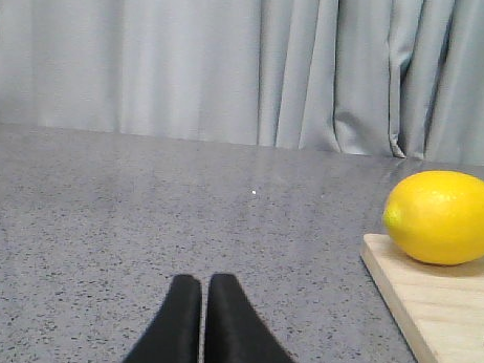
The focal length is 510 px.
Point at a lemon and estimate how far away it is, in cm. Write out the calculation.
Pixel: (446, 216)
Endpoints: (441, 263), (450, 171)
Size in pixels = sqrt((450 - 441)^2 + (263 - 171)^2) = 92 px
True size: about 6.3 cm
Depth = focal length * true size / size in pixels = 510 * 6.3 / 92 = 34.9 cm
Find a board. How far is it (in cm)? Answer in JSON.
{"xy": [467, 318], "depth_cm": 30.0}
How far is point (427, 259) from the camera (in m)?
0.348
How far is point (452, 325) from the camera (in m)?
0.290
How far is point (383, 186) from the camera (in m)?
0.595
